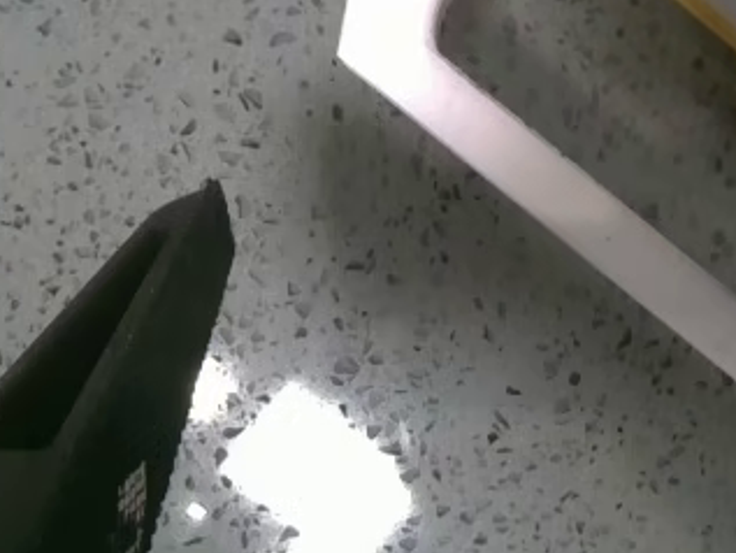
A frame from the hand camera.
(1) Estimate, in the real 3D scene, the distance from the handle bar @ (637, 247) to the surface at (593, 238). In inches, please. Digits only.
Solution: 0.3
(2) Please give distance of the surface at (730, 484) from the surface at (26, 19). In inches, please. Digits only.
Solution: 7.6
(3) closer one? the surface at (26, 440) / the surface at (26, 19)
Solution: surface at (26, 440)
